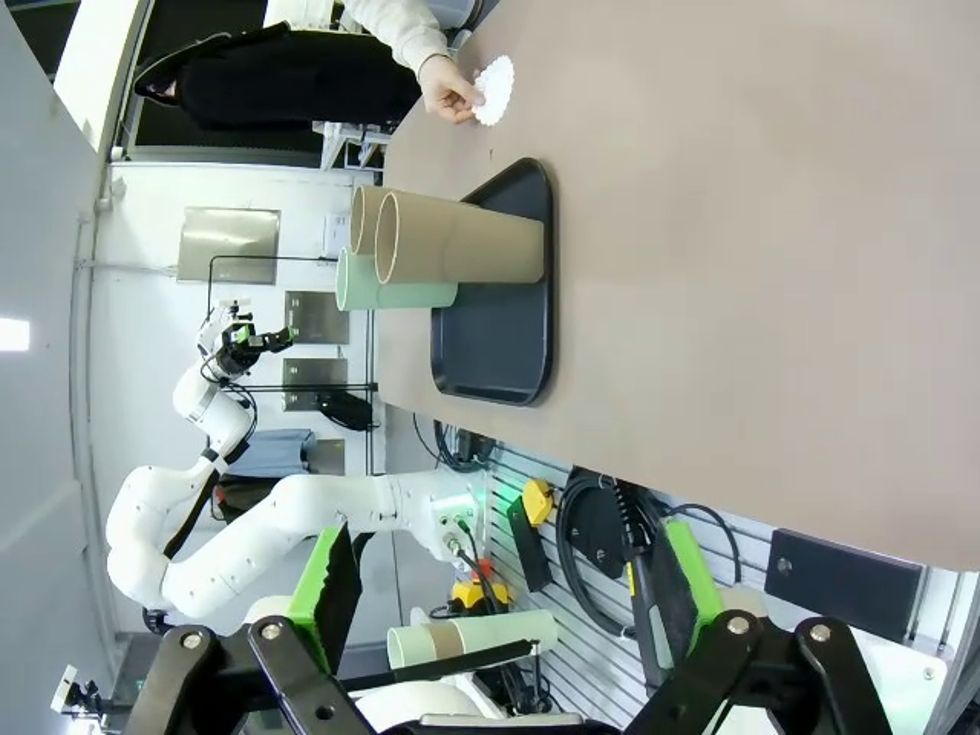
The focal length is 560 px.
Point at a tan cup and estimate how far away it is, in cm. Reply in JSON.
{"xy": [434, 241], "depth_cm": 47.7}
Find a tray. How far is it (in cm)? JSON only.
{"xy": [495, 336], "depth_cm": 65.6}
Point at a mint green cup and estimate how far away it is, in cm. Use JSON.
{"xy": [359, 287], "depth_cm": 69.4}
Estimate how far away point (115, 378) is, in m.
3.598
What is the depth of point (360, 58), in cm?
208.4
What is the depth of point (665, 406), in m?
0.394
